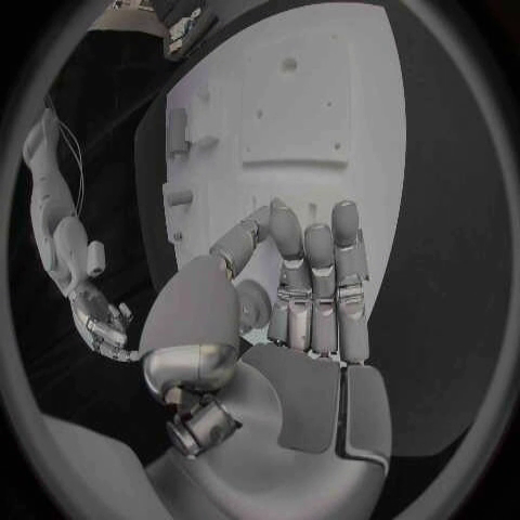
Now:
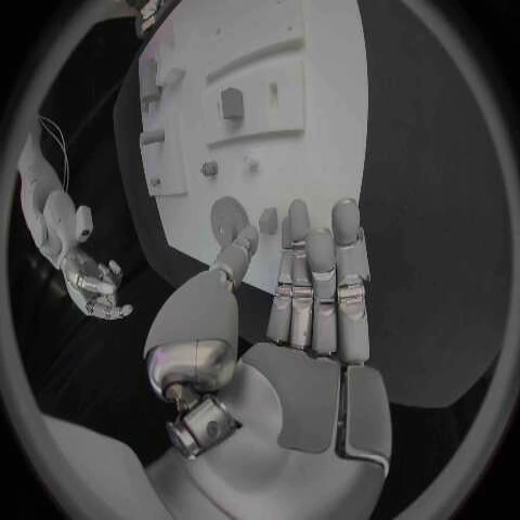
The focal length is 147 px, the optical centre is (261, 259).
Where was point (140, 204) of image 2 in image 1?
[154, 239]
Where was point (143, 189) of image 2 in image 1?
[161, 230]
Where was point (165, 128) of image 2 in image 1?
[192, 190]
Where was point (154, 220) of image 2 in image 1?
[168, 261]
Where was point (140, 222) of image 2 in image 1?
[152, 254]
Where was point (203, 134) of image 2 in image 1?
[234, 214]
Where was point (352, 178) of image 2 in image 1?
[369, 292]
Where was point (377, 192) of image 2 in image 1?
[387, 303]
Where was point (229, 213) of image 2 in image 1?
[255, 299]
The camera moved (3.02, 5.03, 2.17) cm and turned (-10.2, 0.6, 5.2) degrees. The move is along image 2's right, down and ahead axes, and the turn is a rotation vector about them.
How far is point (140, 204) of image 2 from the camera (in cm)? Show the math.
Same point in image 1: (154, 239)
Lens distortion: too large to triangulate
Estimated depth ≈ 35.3 cm
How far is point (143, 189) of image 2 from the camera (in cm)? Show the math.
Same point in image 1: (161, 230)
Lens distortion: too large to triangulate
Estimated depth ≈ 30.1 cm
